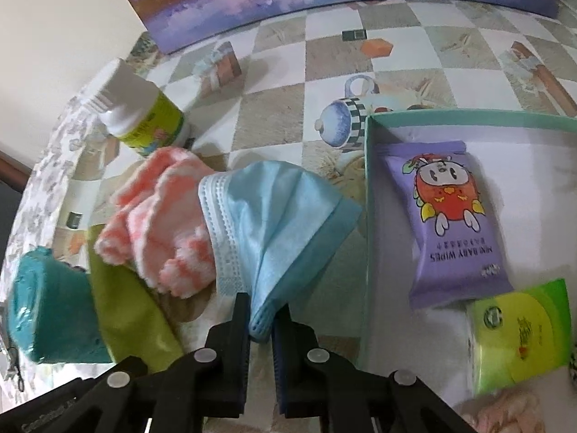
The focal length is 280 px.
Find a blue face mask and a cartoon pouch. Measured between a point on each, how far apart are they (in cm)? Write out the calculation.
Blue face mask: pixel (276, 220), depth ≈ 10.7 cm
Cartoon pouch: pixel (459, 264), depth ≈ 11.1 cm
Gap across the image ≈ 9.4 cm
Depth gap = 11.1 − 10.7 = 0.4 cm
Total distance = √(gap across the image² + depth gap²) = √(9.4² + 0.4²) = 9.4 cm
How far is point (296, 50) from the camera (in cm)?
24.3
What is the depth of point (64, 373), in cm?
22.7
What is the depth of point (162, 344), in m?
0.18
